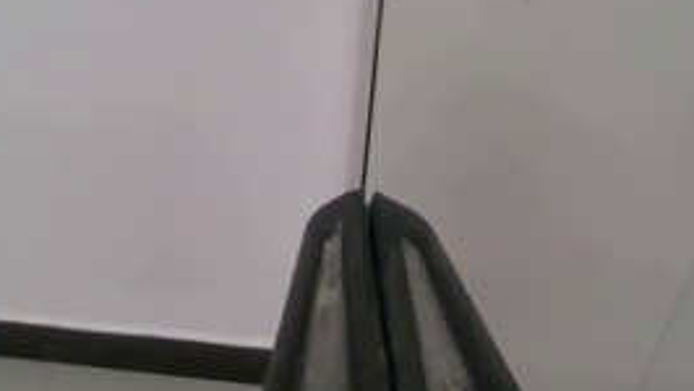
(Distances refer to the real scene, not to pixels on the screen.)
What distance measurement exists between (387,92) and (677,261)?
0.242 meters

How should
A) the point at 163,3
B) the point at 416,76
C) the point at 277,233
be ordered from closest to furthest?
the point at 416,76 → the point at 163,3 → the point at 277,233

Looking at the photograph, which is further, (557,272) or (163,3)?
(163,3)

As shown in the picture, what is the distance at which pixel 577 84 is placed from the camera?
0.517 meters

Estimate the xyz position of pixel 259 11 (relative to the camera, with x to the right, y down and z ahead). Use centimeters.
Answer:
(-8.2, -16.6, 79.7)

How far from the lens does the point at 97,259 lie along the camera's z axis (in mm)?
1002

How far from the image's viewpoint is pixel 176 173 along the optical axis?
915 millimetres

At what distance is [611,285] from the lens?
0.617 meters

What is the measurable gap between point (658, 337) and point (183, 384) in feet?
2.092

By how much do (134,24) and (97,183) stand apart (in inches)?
7.96

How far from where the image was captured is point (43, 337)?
1.077 metres

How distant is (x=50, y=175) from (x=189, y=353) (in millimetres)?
295

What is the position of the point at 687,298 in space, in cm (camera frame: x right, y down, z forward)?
(24.0, 7.4, 62.2)

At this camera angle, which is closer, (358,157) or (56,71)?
(358,157)

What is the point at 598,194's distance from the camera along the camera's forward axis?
0.566 metres

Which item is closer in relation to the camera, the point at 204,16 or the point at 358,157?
the point at 358,157

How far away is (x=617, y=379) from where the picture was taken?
683 millimetres

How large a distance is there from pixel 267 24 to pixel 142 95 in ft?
0.498

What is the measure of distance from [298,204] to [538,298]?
14.04 inches

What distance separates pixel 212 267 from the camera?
997 mm

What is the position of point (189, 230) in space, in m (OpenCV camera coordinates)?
(-0.180, 0.040, 0.966)

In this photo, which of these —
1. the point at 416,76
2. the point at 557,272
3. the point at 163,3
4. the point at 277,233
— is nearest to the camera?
the point at 416,76

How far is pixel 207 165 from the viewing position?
0.905 meters
